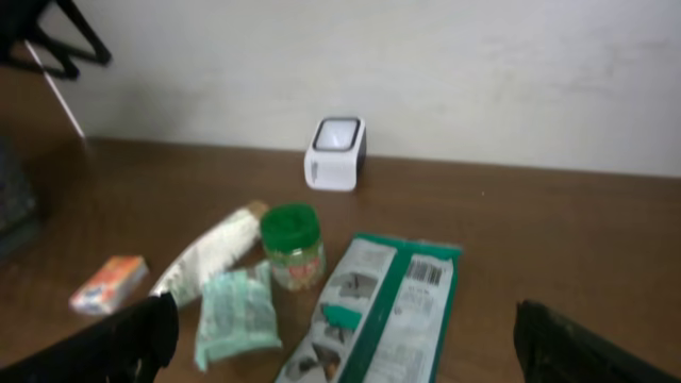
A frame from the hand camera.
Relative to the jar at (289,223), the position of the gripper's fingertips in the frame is lower.
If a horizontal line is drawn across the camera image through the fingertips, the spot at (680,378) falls below it.
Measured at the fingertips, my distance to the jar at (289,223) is 28.8 cm.
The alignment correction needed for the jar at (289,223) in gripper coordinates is 5.4 cm to the left and 11.9 cm down.
